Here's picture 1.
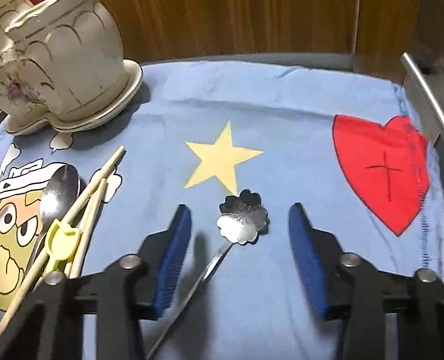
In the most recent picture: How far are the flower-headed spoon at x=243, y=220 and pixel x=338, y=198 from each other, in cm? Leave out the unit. 5.3
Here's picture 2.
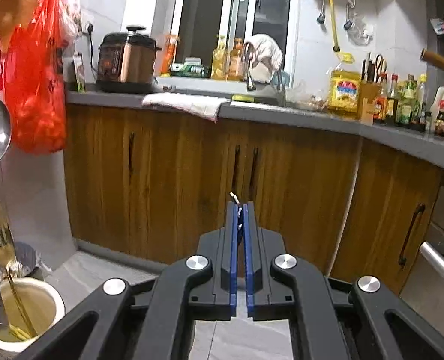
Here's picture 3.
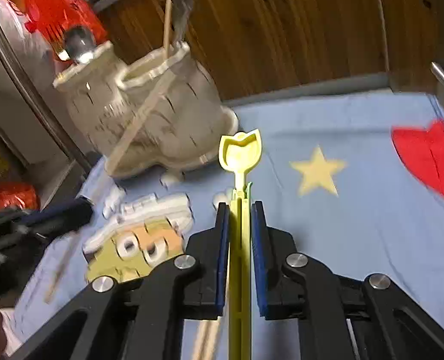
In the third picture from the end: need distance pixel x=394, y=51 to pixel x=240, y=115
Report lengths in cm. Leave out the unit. 57.0
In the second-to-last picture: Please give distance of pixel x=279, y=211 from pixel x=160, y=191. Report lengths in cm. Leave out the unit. 45.6
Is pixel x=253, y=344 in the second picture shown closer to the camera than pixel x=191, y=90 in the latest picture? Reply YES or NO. NO
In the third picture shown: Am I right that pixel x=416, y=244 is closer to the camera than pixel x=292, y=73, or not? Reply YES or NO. YES
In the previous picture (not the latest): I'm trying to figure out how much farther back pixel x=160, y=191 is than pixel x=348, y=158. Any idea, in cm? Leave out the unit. 13.8
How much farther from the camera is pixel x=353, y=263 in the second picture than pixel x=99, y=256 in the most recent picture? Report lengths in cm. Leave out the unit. 52.7
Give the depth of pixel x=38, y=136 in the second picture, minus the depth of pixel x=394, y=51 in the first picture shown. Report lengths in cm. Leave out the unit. 22.9
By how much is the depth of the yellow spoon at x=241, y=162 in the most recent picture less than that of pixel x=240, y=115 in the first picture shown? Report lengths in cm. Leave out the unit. 4.3
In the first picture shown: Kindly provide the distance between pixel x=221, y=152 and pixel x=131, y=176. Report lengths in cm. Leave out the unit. 6.4
